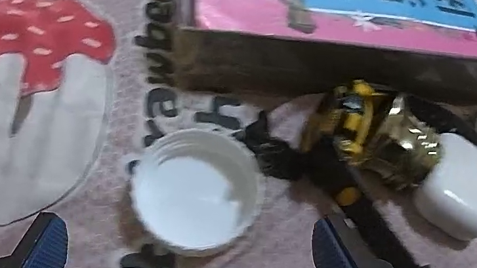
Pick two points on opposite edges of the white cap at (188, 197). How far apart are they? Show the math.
Actual span ≈ 5.2 cm
Edge pixels: (151, 235), (243, 143)
Span in pixels = √((243 - 151)² + (235 - 143)²) = 130 px
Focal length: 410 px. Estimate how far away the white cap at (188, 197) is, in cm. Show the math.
Distance from the camera = focal length · actual span / span in pixels = 410 · 5.2 / 130 = 16.4 cm
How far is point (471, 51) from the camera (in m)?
0.221
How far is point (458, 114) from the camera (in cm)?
20.0
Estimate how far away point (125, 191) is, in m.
0.165
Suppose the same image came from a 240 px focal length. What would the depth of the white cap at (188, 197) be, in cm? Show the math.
Distance from the camera = focal length · actual span / span in pixels = 240 · 5.2 / 130 = 9.6 cm
